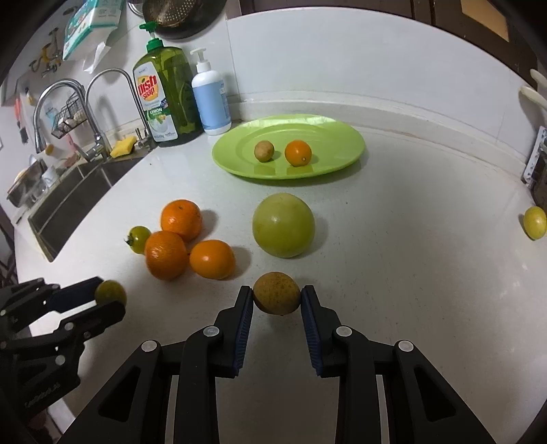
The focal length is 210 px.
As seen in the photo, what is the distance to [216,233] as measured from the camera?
7.92 inches

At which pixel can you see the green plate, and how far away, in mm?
(327, 129), 312 mm

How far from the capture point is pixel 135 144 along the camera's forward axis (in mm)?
479

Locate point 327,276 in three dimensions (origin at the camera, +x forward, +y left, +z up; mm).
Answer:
(159, -40, -32)

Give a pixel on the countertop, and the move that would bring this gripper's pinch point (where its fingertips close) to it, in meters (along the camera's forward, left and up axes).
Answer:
(393, 274), offset (0.023, -0.094, 0.004)

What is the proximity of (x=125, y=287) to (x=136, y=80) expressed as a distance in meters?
0.39

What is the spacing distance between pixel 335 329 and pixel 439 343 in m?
0.11

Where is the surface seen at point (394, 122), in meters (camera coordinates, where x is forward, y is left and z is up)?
(0.318, -0.225, 0.216)

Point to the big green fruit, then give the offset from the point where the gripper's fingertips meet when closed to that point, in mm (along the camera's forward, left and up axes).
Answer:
[284,224], offset (18, -5, 43)

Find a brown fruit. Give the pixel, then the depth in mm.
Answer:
(275, 291), 111 mm

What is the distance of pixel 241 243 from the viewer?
0.621 feet

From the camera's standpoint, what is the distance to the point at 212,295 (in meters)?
0.16

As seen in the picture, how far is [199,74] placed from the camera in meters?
0.29

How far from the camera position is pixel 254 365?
0.12 meters

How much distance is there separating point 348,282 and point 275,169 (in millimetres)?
159

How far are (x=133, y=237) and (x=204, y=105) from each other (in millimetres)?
288

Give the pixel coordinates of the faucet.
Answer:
(100, 144)

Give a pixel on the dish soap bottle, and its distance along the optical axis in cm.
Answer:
(167, 95), 29.3 cm

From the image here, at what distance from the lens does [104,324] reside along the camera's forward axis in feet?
0.32

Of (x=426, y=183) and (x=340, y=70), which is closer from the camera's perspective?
(x=426, y=183)

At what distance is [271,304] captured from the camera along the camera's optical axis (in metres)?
0.11

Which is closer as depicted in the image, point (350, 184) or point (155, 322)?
point (155, 322)

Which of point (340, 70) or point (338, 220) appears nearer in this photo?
point (338, 220)
